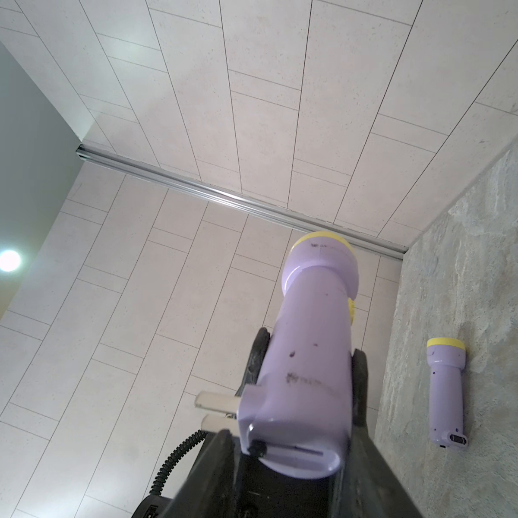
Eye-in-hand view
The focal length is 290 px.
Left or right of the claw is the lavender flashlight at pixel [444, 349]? I'd say right.
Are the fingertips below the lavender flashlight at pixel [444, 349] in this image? Yes.
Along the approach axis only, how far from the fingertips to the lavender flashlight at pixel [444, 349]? Something like 236 mm.
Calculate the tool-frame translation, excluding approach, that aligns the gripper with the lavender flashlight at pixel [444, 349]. Go 204 mm to the right and 162 mm down.
